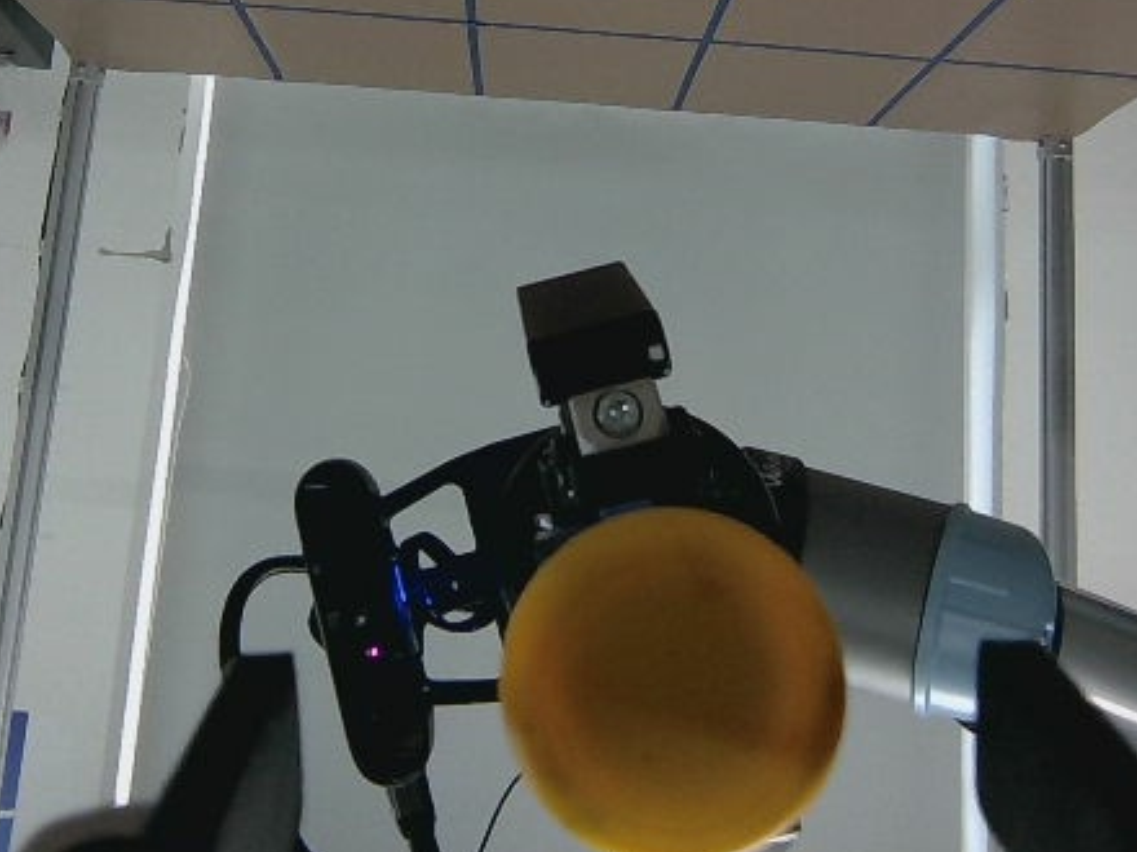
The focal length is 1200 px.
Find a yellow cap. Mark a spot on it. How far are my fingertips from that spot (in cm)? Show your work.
Where the fingertips would meet: pixel (631, 686), depth: about 16.0 cm
Yellow cap: pixel (673, 690), depth: about 20.8 cm
Forward = object depth - fingertip depth = 20.8 - 16.0 = 4.8 cm
Right of the fingertips: about 1.1 cm
Down from the fingertips: about 1.8 cm
Total distance = sqrt(forward^2 + right^2 + down^2) = sqrt(4.8^2 + 1.1^2 + 1.8^2) = 5.2 cm
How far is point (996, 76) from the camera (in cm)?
126.6
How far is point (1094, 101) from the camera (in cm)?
132.9
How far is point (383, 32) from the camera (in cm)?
126.0
